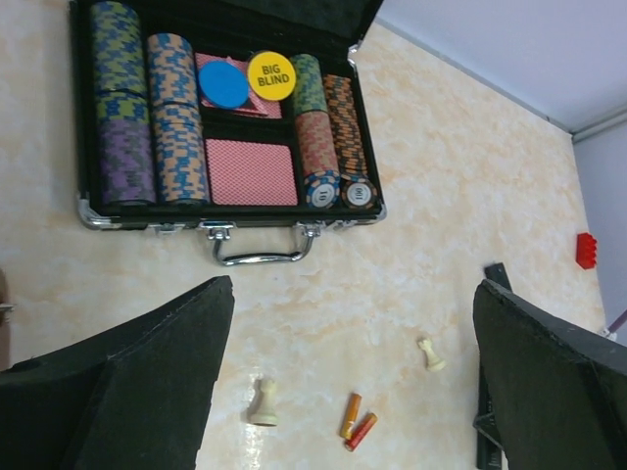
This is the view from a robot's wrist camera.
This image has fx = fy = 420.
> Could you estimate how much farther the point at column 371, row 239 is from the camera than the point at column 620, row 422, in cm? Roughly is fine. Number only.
44
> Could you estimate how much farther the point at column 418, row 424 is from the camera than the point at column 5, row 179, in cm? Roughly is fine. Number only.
14
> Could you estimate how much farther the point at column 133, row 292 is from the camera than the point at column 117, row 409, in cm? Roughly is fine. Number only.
28
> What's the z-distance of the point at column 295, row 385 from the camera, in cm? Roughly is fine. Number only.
41
